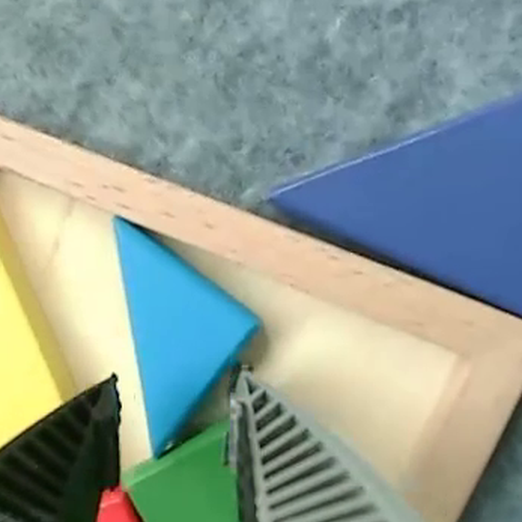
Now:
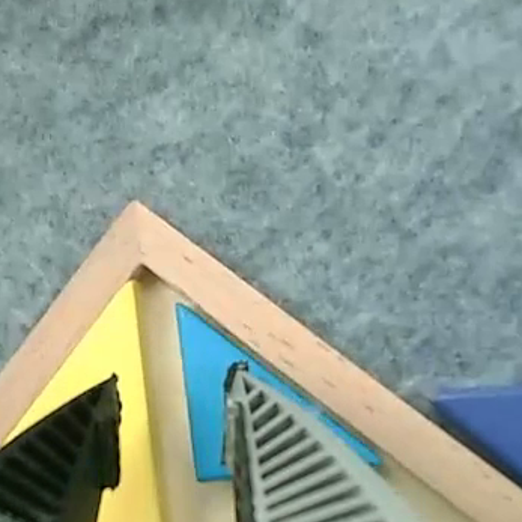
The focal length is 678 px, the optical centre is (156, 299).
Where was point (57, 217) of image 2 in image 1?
out of view
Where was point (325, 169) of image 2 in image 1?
[114, 8]
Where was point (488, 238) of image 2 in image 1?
[283, 26]
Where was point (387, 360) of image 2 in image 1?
[226, 177]
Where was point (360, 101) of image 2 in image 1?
out of view
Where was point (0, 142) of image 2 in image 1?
out of view
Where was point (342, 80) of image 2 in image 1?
out of view
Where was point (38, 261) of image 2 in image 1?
out of view
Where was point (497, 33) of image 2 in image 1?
out of view
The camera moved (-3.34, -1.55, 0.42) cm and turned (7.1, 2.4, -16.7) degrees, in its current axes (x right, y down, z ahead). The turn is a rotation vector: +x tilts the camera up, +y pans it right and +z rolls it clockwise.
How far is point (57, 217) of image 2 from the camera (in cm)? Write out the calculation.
In image 1: out of view, so can't triangulate
Depth by eye ≈ 14.8 cm
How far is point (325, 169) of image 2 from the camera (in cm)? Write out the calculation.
In image 1: (114, 8)
Lens distortion: small
Without the rotation = (114, 8) rotated by (-7.1, -2.4, 16.7) degrees = (158, 98)
Disparity in x = 158 - 325 = -167 px
Pixels from centre = 158 - 156 = 2 px
Depth = (focal length · move right - pixels from centre · move ahead) / disparity = (678 · (-3.34) - 2 · 0.42) / (-167) = (-2264.52 - 0.84) / (-167) = -2265.36 / (-167) = 13.6 cm
